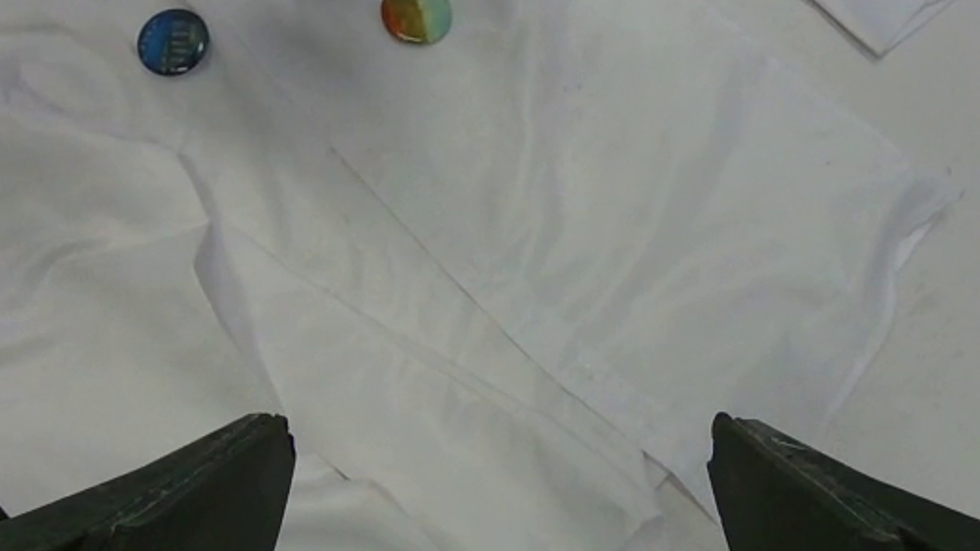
Which way does the blue badge need to move, left or right, to be horizontally centred in the photo? right
Is the blue badge less broad than 0.06m? yep
